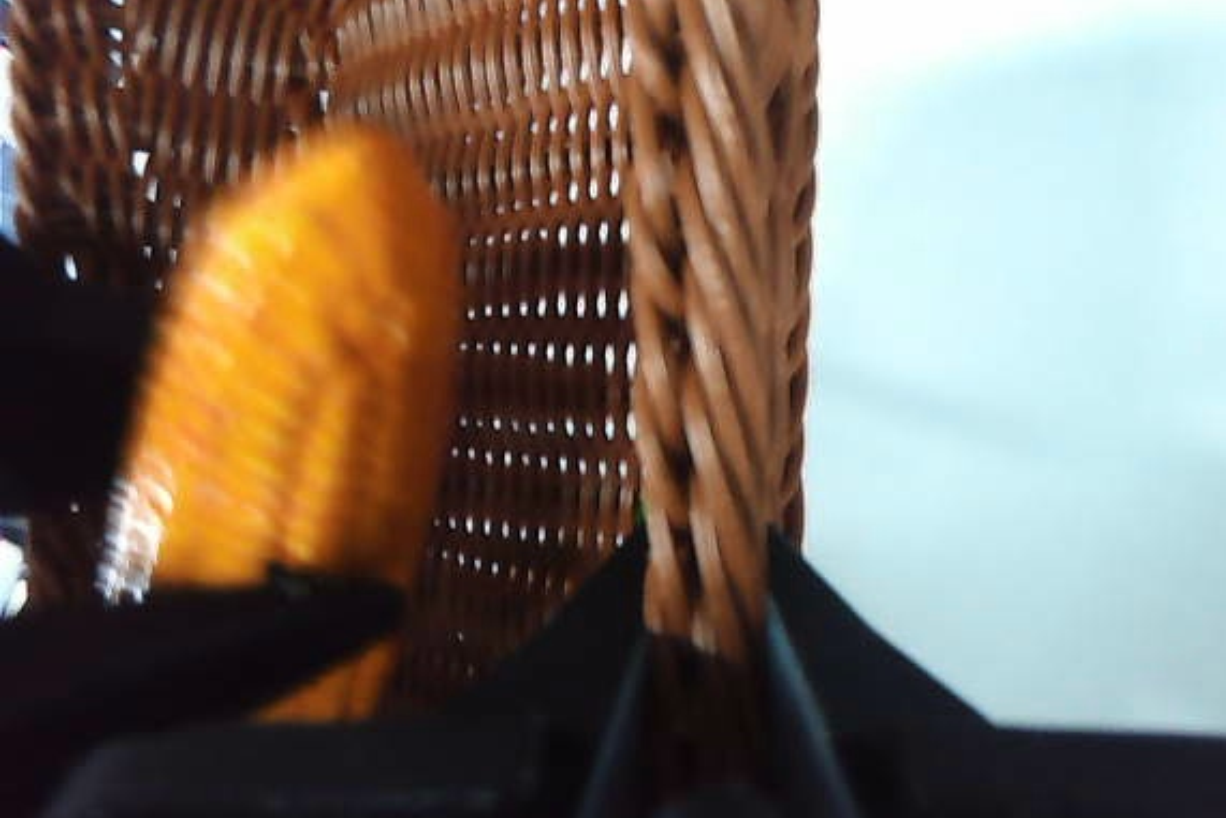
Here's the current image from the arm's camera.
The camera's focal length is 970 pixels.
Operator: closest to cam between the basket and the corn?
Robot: The corn
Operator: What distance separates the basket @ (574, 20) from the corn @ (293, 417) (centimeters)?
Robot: 9.7 cm
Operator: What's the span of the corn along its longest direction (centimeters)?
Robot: 7.7 cm
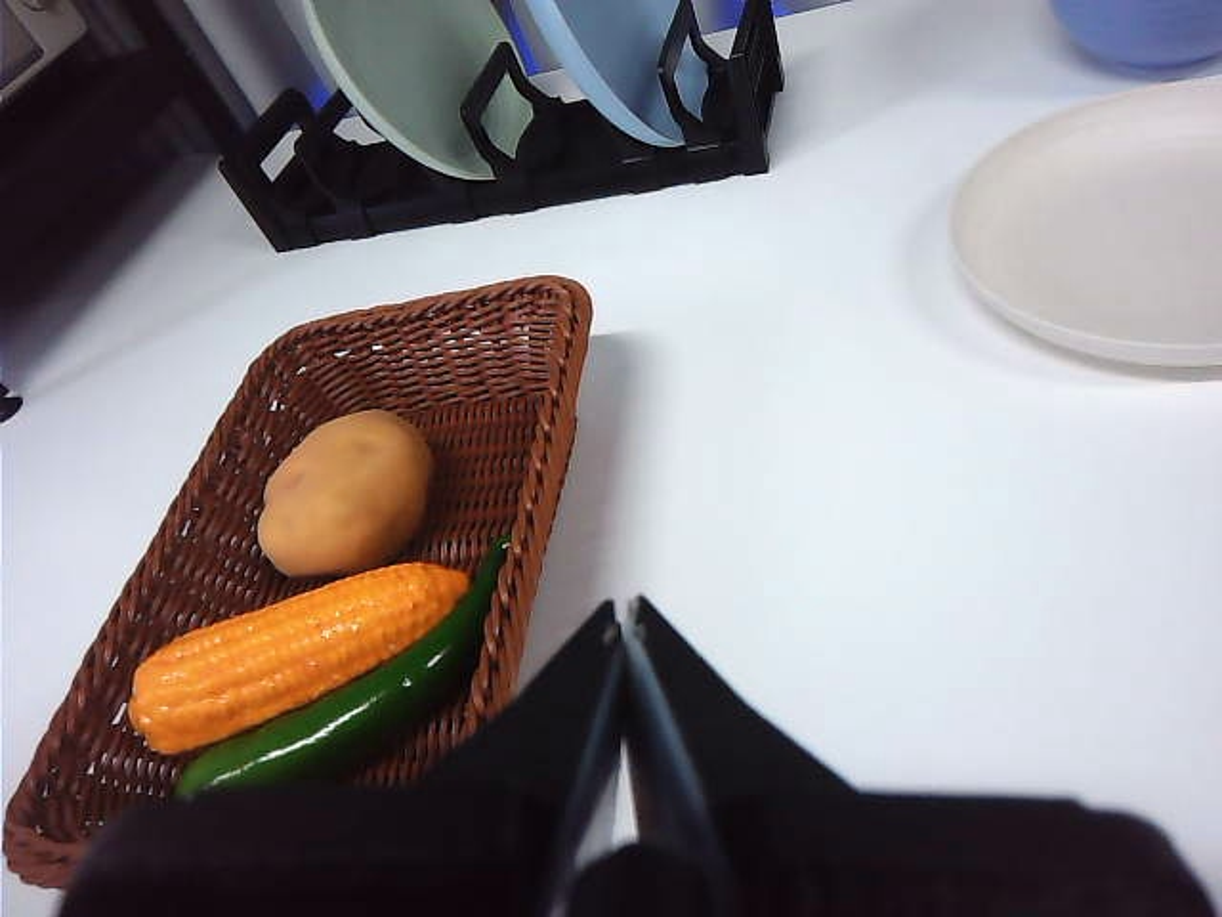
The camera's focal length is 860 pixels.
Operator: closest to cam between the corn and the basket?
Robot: The corn
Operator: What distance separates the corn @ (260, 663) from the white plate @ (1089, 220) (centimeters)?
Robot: 43.1 cm
